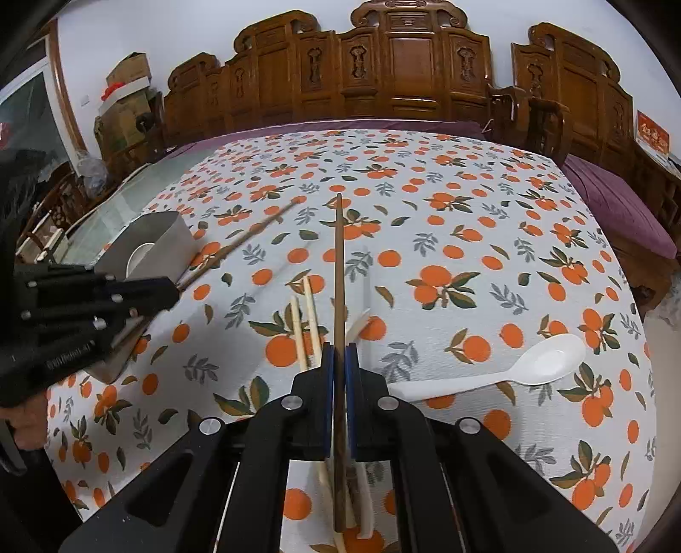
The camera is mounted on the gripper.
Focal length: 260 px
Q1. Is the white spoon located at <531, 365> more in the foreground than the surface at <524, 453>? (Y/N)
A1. N

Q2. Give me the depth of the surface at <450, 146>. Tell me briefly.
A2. 415 mm from the camera.

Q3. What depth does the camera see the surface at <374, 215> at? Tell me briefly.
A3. Roughly 281 mm.

